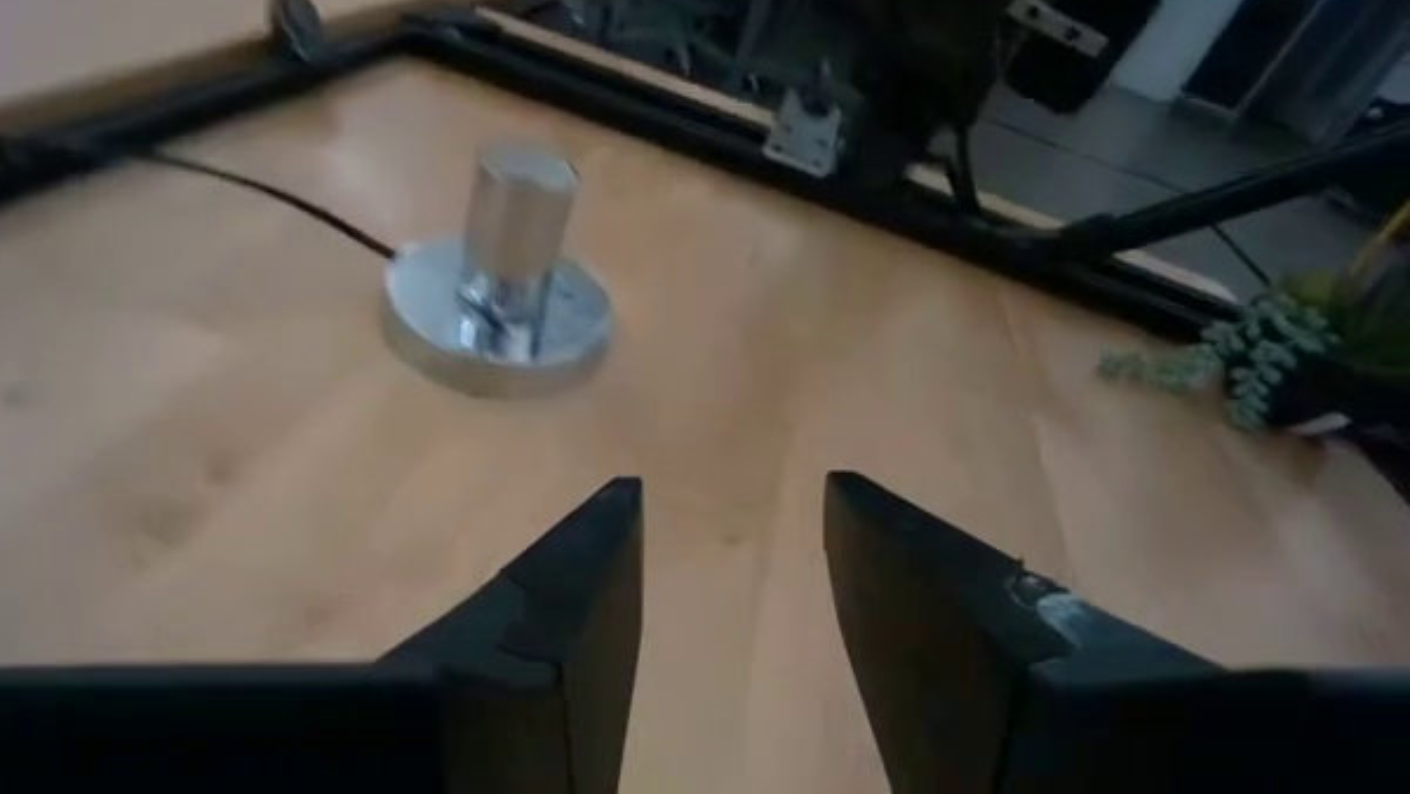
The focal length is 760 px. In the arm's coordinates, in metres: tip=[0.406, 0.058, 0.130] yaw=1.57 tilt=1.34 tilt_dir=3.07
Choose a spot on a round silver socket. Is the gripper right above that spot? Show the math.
Round silver socket: at (501, 301)
Going straight down, the gripper lands: below the picture
Offset right in the picture: about -0.054 m
Offset up in the picture: about 0.202 m
Picture right, in the arm's axes = (cos(yaw), sin(yaw)) = (cos(1.57), sin(1.57)) = (0.001, 1.000)
Picture up, in the arm's axes = (-sin(yaw), cos(yaw)) = (-1.000, 0.001)
Move = offset right * picture right + offset up * picture up = -0.054 * (0.001, 1.000) + 0.202 * (-1.000, 0.001) = (-0.202, -0.054) m
Target = tip + move = (0.406, 0.058) + (-0.202, -0.054) = (0.204, 0.004) m
Length of the move = sqrt((-0.202)^2 + (-0.054)^2) = 0.209 m
Lined up (within 0.02 m)? 0.209 >= 0.02, so no
